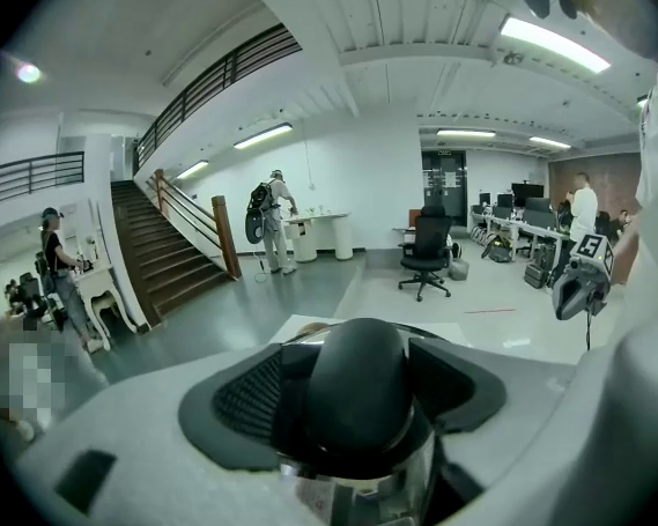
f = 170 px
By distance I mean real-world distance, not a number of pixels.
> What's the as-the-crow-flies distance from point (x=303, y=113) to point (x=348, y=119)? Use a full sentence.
A string stretched from point (x=303, y=113) to point (x=348, y=119) would measure 0.799 meters.
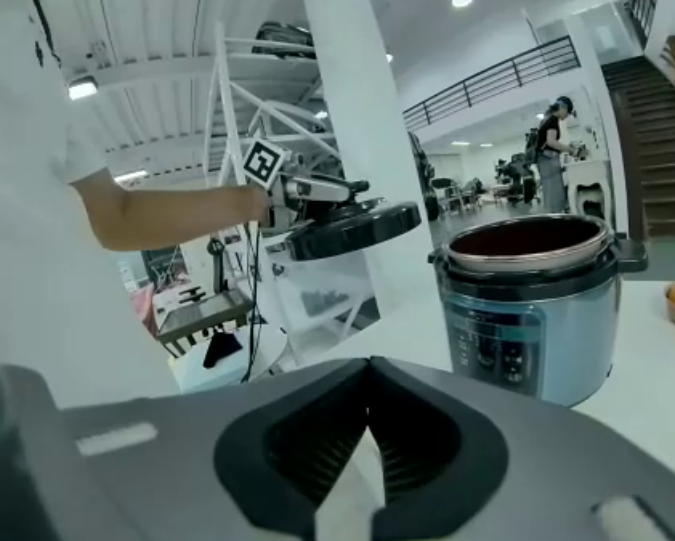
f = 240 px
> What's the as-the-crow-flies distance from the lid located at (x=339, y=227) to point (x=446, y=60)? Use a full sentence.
A string stretched from the lid located at (x=339, y=227) to point (x=446, y=60) would measure 7.665 meters.
